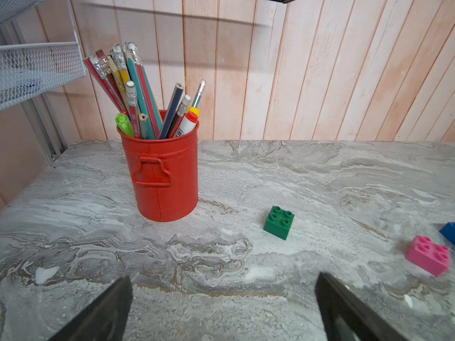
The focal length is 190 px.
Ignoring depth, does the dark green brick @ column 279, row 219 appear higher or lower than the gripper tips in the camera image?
higher
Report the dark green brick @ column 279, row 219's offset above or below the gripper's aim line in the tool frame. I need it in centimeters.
7.8cm down
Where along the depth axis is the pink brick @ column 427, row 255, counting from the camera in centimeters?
22.9cm
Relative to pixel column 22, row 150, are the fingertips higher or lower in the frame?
lower
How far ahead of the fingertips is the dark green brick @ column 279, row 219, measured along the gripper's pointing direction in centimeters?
14.1cm
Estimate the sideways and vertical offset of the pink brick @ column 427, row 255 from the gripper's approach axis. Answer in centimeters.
24.4cm right, 9.6cm down
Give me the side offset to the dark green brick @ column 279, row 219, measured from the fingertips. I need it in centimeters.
7.4cm right
